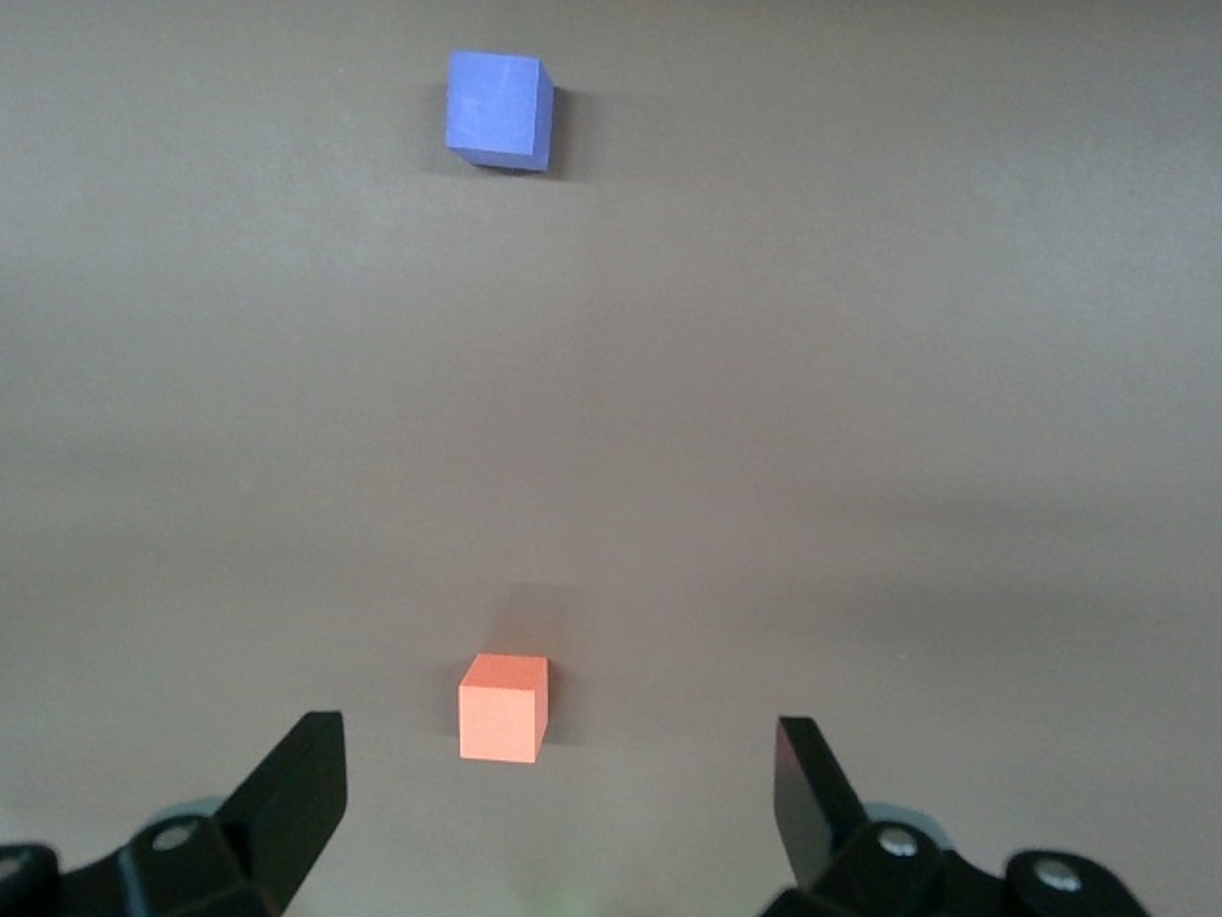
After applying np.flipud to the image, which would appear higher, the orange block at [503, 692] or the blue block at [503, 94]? The orange block.
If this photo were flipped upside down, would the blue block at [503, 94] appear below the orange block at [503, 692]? Yes.
